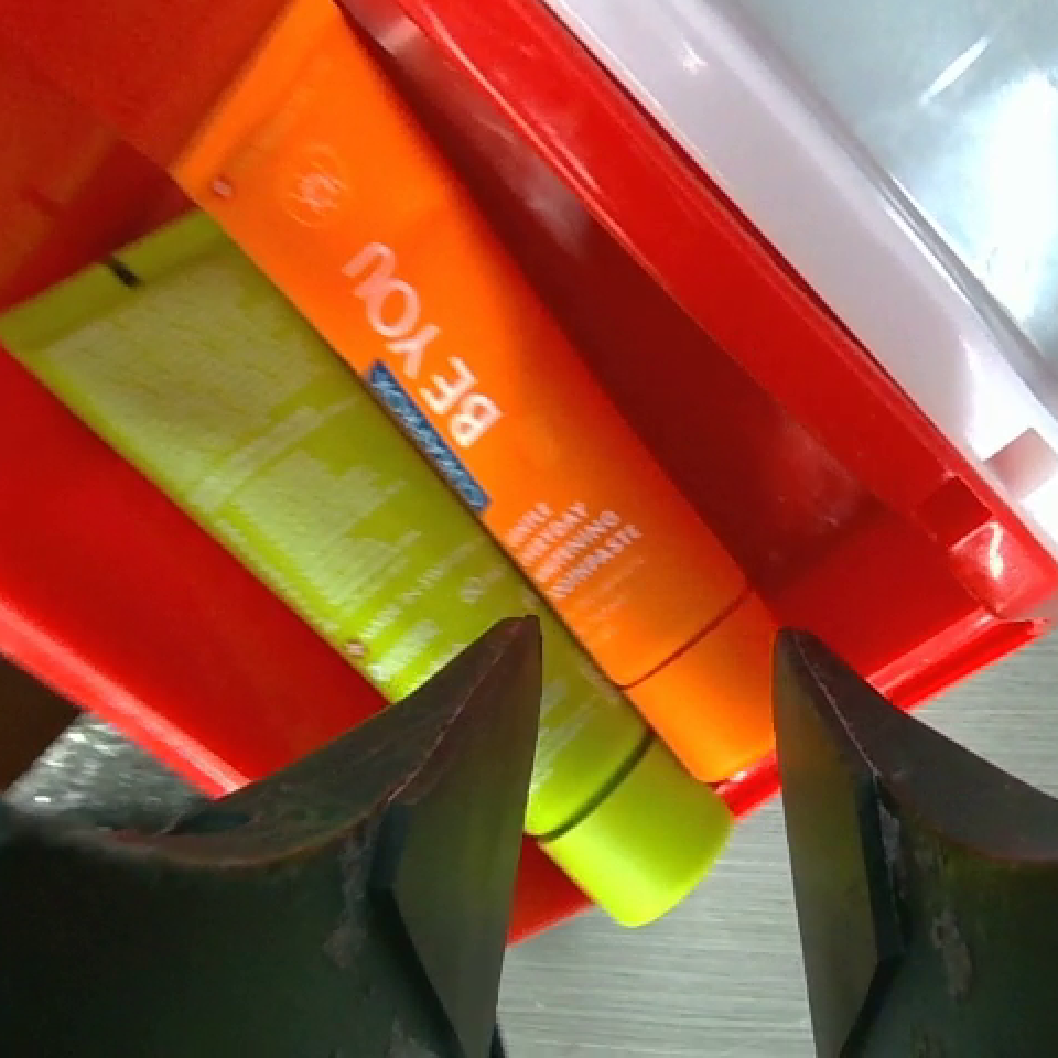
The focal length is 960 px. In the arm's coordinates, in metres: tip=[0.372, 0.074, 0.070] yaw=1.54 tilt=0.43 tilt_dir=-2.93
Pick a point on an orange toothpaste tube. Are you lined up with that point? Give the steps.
Orange toothpaste tube: pixel (309, 166)
Spot straight below the gripper: (655, 612)
Offset right in the image: about -0.066 m
Offset up in the image: about 0.064 m
Image right, in the arm's axes = (cos(yaw), sin(yaw)) = (cos(1.54), sin(1.54)) = (0.031, 1.000)
Image up, in the arm's axes = (-sin(yaw), cos(yaw)) = (-1.000, 0.031)
Move = offset right * image right + offset up * image up = -0.066 * (0.031, 1.000) + 0.064 * (-1.000, 0.031) = (-0.066, -0.064) m
Target = tip + move = (0.372, 0.074) + (-0.066, -0.064) = (0.306, 0.010) m
Length of the move = sqrt((-0.066)^2 + (-0.064)^2) = 0.092 m
Lined up (within 0.02 m)? 0.092 >= 0.02, so no
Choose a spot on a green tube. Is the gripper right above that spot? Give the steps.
Green tube: pixel (166, 340)
Spot straight below the gripper: (655, 612)
Offset right in the image: about -0.087 m
Offset up in the image: about 0.037 m
Image right, in the arm's axes = (cos(yaw), sin(yaw)) = (cos(1.54), sin(1.54)) = (0.031, 1.000)
Image up, in the arm's axes = (-sin(yaw), cos(yaw)) = (-1.000, 0.031)
Move = offset right * image right + offset up * image up = -0.087 * (0.031, 1.000) + 0.037 * (-1.000, 0.031) = (-0.040, -0.086) m
Target = tip + move = (0.372, 0.074) + (-0.040, -0.086) = (0.332, -0.012) m
Length of the move = sqrt((-0.040)^2 + (-0.086)^2) = 0.095 m
Lined up (within 0.02 m)? 0.095 >= 0.02, so no
